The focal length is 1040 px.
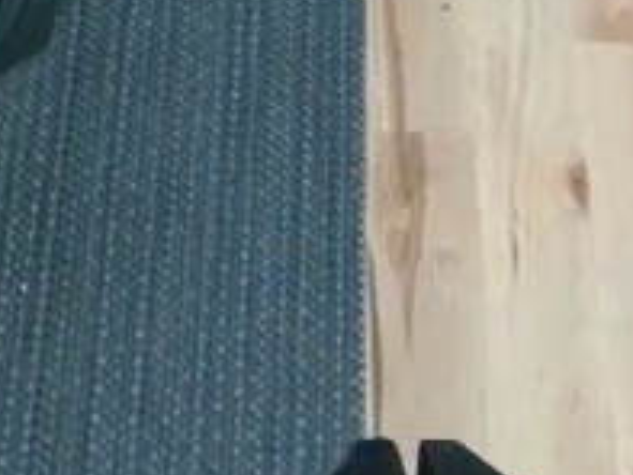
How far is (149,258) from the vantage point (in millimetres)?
385

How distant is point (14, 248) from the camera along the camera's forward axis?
38.2 centimetres

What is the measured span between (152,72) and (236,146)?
0.151 feet

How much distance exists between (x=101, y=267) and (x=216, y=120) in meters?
0.075

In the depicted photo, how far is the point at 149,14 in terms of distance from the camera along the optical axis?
430 millimetres

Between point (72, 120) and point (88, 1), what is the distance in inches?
2.18

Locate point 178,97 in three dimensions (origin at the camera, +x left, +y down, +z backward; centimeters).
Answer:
(5.4, -5.4, -41.5)

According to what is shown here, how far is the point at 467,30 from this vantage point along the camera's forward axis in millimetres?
439

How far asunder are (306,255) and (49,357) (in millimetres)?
100

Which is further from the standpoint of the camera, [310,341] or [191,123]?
[191,123]

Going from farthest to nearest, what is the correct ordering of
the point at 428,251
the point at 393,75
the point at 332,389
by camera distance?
the point at 393,75, the point at 428,251, the point at 332,389

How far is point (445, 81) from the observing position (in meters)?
0.428

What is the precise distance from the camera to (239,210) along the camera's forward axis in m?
0.397

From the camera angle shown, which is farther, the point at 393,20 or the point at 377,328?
the point at 393,20

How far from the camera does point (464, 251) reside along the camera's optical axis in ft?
1.303

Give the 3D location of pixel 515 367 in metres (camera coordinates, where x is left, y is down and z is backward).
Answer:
(-0.073, 0.048, -0.380)

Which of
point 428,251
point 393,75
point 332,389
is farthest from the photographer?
point 393,75

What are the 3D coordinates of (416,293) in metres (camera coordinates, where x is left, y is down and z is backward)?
(-0.037, 0.021, -0.388)

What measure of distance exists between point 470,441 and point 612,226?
0.106m

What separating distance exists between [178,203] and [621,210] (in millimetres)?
172

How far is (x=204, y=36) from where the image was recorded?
0.427m

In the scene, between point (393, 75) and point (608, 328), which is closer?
point (608, 328)

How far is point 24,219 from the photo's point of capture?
15.26 inches
